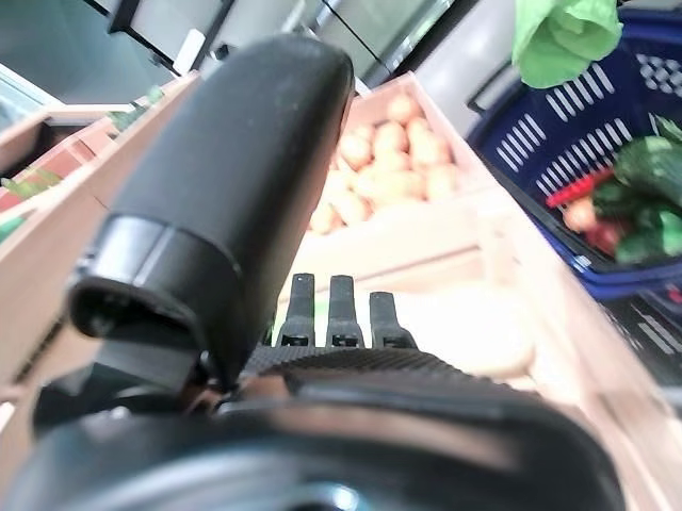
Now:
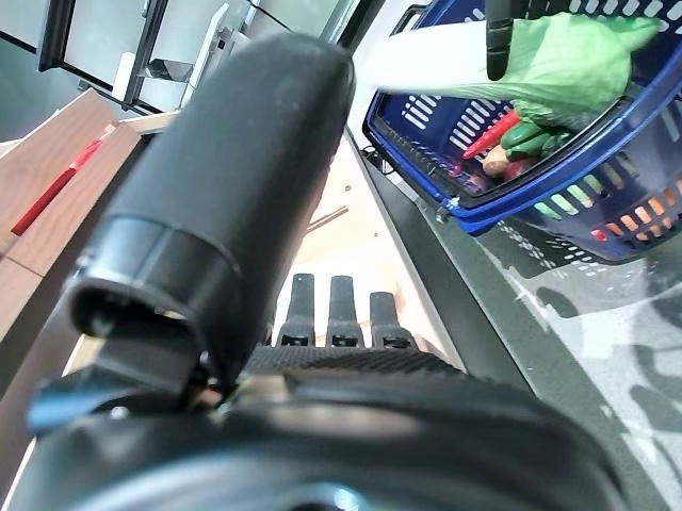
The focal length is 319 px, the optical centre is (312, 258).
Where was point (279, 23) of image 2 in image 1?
[350, 30]
